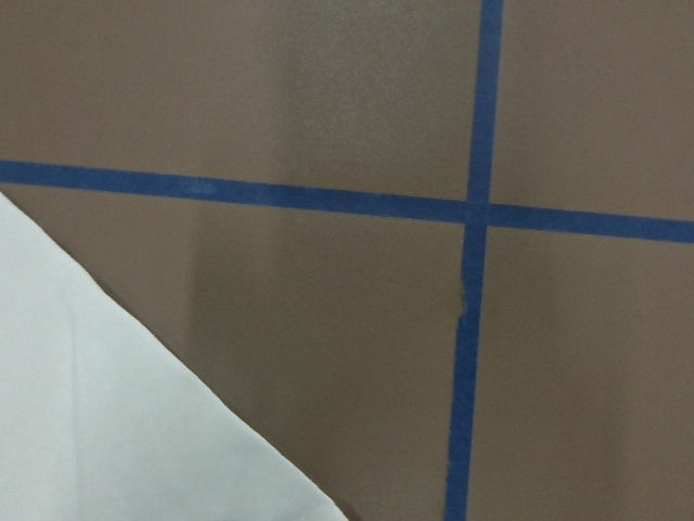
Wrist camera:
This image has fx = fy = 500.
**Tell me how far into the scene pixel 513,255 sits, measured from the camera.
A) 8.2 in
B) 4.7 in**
A

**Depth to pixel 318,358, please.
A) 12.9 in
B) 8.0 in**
B

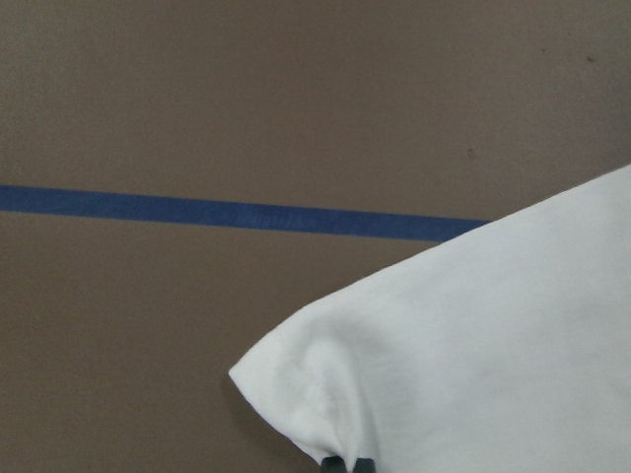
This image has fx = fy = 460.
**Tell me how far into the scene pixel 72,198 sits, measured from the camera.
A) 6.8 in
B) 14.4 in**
A

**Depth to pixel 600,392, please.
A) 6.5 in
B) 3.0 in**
A

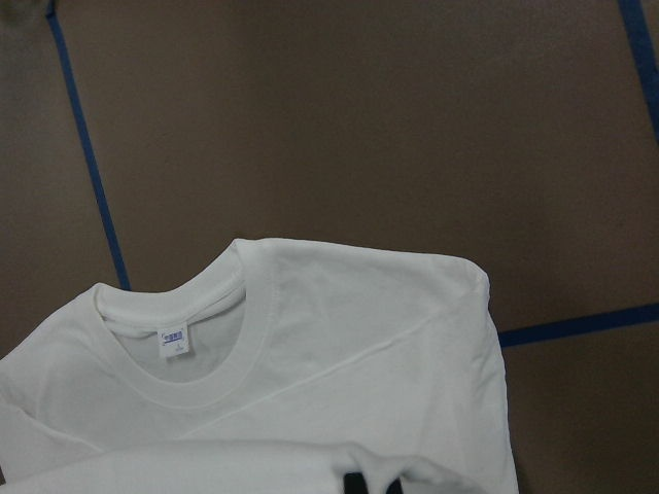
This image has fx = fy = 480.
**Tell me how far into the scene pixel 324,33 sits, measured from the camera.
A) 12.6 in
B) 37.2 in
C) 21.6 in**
A

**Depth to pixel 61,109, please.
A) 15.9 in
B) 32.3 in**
A

